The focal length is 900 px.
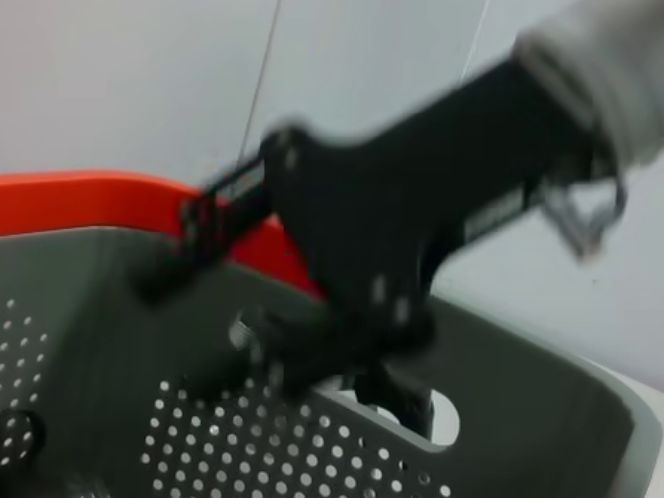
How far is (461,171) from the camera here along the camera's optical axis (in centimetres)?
28.1

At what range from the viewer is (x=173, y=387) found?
428 millimetres

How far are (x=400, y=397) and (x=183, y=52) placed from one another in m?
0.234

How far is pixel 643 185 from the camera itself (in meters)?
0.885

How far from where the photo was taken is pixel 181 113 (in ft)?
1.806

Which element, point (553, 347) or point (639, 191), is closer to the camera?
point (553, 347)

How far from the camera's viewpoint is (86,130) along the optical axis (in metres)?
0.482

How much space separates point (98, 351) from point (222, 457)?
0.076 meters

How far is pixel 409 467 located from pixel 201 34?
28.8 centimetres

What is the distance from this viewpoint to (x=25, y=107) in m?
0.438

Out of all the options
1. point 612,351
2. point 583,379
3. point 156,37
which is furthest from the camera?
point 612,351

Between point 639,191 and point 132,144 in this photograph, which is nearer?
point 132,144

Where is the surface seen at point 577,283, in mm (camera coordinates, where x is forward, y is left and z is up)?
(933, -248, -35)

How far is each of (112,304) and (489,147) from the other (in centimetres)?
21.0

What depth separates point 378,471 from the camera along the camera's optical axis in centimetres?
39.4

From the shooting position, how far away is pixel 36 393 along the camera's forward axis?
40.7cm

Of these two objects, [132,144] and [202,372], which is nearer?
[202,372]

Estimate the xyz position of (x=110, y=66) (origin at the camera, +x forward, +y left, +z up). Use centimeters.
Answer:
(47.7, 11.7, 9.7)

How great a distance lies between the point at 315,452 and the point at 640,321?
0.596m

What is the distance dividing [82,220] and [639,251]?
65.1 cm

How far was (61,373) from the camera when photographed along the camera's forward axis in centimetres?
41.5

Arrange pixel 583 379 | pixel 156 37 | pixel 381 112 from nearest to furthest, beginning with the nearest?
1. pixel 583 379
2. pixel 156 37
3. pixel 381 112

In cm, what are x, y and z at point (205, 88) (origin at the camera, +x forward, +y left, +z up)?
(56.1, 7.8, 10.0)
